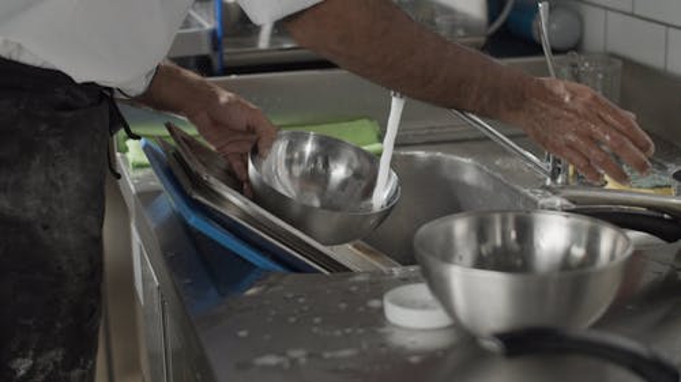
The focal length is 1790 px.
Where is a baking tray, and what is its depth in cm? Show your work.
Location: (258, 219)
Edge pixels: (160, 143), (399, 265)
Size in the image = √((399 - 160)² + (265 - 143)²) = 268 px
Physical size ≈ 36.4 cm
Depth = focal length × physical size / size in the image = 1790 × 36.4 / 268 = 243.1 cm
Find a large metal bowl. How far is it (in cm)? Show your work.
Location: (523, 268)
Edge pixels: (420, 263), (624, 271)
Size in the image = √((624 - 420)² + (271 - 263)²) = 204 px
Physical size ≈ 22.9 cm
Depth = focal length × physical size / size in the image = 1790 × 22.9 / 204 = 200.9 cm
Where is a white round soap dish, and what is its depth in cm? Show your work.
Location: (414, 307)
Edge pixels: (383, 297), (452, 321)
Size in the image = √((452 - 383)² + (321 - 297)²) = 73 px
Physical size ≈ 8.8 cm
Depth = focal length × physical size / size in the image = 1790 × 8.8 / 73 = 215.8 cm
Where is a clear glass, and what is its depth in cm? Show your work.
Location: (593, 72)
Edge pixels: (556, 60), (620, 82)
Size in the image = √((620 - 556)² + (82 - 60)²) = 68 px
Physical size ≈ 12.1 cm
Depth = focal length × physical size / size in the image = 1790 × 12.1 / 68 = 318.5 cm
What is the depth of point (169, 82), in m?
2.72
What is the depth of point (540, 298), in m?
1.93
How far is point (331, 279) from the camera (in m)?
2.30
